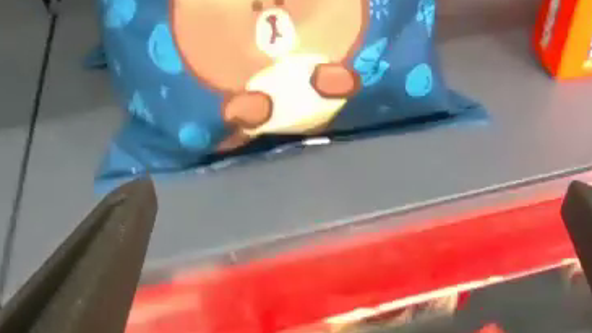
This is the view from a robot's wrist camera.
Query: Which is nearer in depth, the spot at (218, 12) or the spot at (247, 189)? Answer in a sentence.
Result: When the spot at (218, 12) and the spot at (247, 189) are compared by distance to the camera, the closer is the spot at (218, 12).
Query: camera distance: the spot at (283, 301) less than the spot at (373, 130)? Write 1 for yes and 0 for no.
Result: 1
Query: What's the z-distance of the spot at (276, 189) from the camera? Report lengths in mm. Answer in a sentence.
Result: The spot at (276, 189) lies at roughly 275 millimetres from the camera.
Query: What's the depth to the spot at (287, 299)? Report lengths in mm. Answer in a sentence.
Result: Seen from the camera, the spot at (287, 299) lies at a depth of 248 millimetres.
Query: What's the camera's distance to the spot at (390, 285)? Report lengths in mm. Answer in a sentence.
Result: Looking through the camera, the spot at (390, 285) is about 254 millimetres away.
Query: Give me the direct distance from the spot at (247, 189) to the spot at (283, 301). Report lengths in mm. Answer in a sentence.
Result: The distance from the spot at (247, 189) to the spot at (283, 301) is 62 millimetres.
